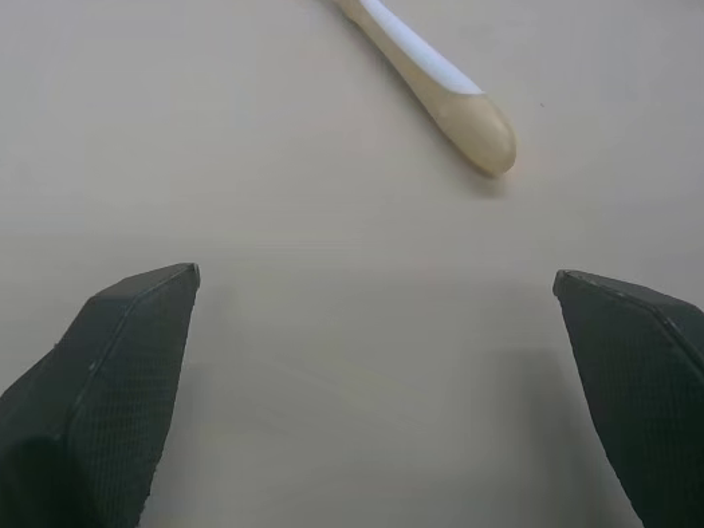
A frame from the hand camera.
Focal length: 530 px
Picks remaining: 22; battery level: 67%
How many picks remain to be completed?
There are 22 picks remaining.
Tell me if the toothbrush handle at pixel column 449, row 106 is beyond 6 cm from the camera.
Yes.
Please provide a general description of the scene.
Two dark, textured gripper fingers extend into view from the lower left and lower right, above a plain pale surface. Near the top, a slender beige object with a whitish strip along it lies partly outside the frame. The area between the fingers is empty.
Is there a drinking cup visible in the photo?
No, there is no drinking cup visible in the photo.
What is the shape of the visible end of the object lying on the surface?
The visible end of the object is rounded.
